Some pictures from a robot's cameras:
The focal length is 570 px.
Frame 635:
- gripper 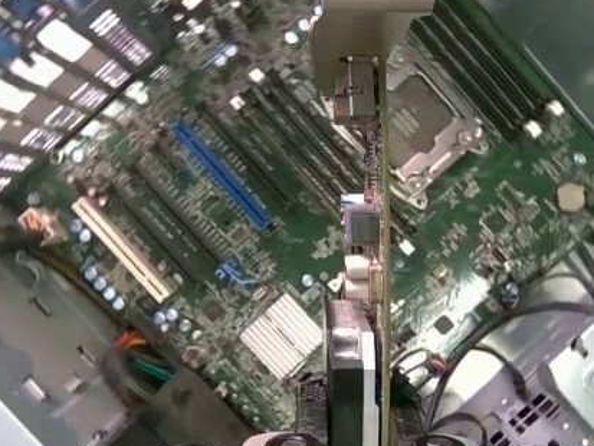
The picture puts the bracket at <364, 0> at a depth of 0.12 meters.
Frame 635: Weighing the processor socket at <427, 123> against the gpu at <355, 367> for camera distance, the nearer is the gpu.
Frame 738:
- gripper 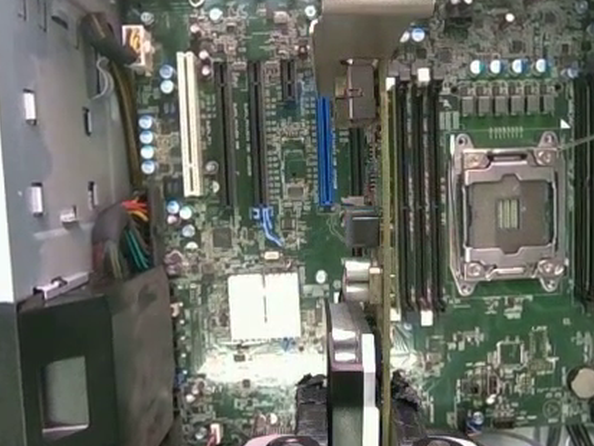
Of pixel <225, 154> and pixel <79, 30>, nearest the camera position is pixel <79, 30>.
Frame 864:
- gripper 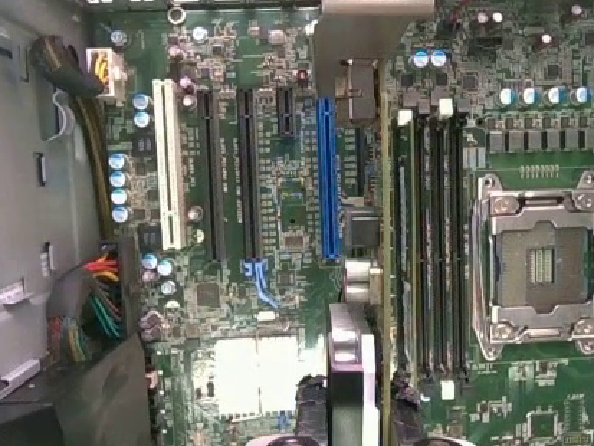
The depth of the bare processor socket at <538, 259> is 0.30 meters.
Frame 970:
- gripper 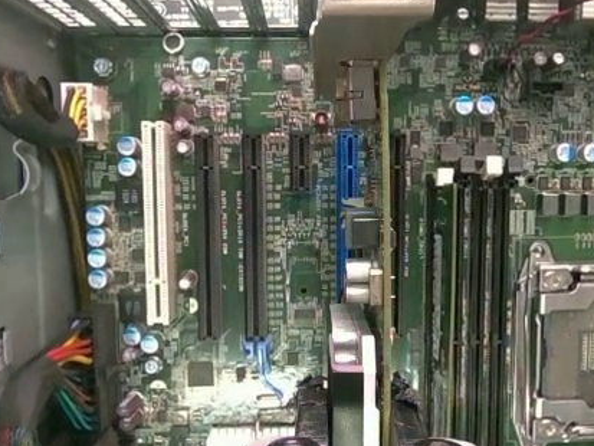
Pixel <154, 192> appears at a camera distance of 0.24 meters.
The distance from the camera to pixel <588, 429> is 0.26 meters.
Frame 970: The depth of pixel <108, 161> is 0.25 meters.
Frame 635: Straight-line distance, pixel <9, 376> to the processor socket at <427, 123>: 0.28 meters.
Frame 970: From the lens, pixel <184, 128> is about 0.24 meters away.
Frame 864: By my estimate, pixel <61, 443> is 0.20 meters from the camera.
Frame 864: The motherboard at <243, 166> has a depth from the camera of 0.30 meters.
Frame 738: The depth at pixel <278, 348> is 0.37 meters.
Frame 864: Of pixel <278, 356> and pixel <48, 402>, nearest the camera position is pixel <48, 402>.
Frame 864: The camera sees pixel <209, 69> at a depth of 0.30 meters.
